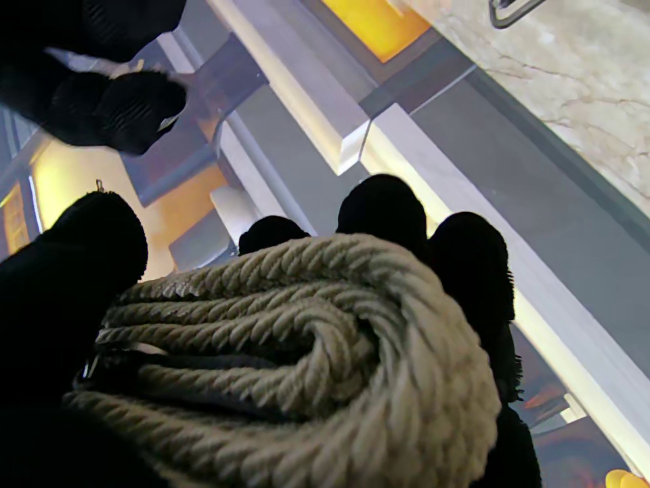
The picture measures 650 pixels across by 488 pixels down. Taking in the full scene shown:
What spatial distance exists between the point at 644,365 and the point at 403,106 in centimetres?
32.4

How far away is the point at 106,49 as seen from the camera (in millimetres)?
121

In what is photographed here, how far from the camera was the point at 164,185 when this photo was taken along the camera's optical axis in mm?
516

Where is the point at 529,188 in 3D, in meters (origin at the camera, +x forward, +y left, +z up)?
(0.370, -0.192, 0.051)

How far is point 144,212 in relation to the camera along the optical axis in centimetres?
51.7

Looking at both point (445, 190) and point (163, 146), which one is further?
point (163, 146)

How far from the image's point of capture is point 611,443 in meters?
0.30

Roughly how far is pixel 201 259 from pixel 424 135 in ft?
0.99

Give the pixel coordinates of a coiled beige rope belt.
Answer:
(301,367)

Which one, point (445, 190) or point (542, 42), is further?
point (445, 190)

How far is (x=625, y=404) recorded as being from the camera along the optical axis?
0.31 metres

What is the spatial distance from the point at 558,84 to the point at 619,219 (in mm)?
131

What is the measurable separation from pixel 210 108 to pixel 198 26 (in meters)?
0.16

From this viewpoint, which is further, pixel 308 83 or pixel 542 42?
pixel 308 83

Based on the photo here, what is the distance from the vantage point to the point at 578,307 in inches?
13.16

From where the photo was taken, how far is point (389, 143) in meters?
0.42

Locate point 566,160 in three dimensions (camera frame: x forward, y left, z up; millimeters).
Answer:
(367, -223, 77)

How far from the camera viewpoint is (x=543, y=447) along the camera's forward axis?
311 millimetres
